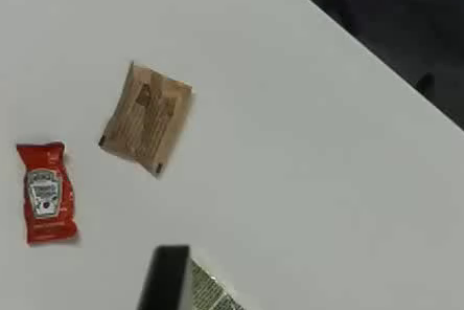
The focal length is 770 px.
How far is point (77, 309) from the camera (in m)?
0.535
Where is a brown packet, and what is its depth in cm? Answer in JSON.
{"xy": [141, 132], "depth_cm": 51.6}
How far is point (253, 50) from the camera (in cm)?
49.7
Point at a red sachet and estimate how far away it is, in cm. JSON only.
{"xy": [48, 192], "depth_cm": 53.5}
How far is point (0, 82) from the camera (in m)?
0.540
